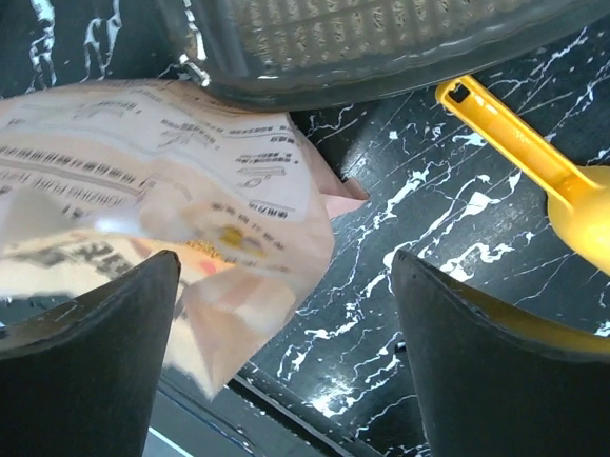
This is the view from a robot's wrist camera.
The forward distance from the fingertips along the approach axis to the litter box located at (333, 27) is 12.2 cm.
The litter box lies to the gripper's right.
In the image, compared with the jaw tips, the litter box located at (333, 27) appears higher.
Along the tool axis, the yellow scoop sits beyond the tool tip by 9.2 cm.
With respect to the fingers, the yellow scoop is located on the right.
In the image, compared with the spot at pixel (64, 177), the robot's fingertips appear lower.
